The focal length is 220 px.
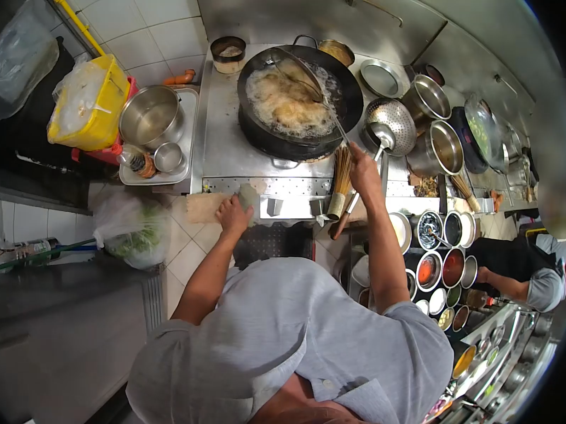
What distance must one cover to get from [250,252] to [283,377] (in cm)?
128.9

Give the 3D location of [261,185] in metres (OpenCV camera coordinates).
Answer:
(-0.080, -0.099, 0.794)

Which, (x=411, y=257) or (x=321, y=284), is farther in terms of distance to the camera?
(x=411, y=257)

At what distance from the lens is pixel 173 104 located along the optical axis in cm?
76.7

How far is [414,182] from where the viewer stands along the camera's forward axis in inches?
33.67

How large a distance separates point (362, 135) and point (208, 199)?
0.670 metres

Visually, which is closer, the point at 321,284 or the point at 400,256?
the point at 321,284

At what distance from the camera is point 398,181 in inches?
33.54

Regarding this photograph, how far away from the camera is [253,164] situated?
2.605 feet

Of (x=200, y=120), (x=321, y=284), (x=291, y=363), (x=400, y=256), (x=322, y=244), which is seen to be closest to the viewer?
(x=291, y=363)

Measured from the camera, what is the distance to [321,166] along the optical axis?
81.9cm

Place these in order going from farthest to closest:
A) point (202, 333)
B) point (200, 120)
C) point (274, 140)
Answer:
point (200, 120) → point (274, 140) → point (202, 333)

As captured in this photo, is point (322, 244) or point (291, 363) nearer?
point (291, 363)

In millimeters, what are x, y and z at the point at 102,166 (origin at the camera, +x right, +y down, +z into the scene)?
(-1373, -334, 1207)

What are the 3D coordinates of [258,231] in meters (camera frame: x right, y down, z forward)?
(-0.160, 0.131, 1.437)

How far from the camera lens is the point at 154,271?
1227 mm

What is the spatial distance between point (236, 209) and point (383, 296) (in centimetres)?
48.5

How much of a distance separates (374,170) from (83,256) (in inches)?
65.79

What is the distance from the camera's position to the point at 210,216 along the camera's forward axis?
2.414 ft

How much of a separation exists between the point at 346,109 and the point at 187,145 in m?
0.637

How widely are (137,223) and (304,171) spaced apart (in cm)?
95.7

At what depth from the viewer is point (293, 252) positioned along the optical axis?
142.6 centimetres

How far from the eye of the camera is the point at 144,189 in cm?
128.5
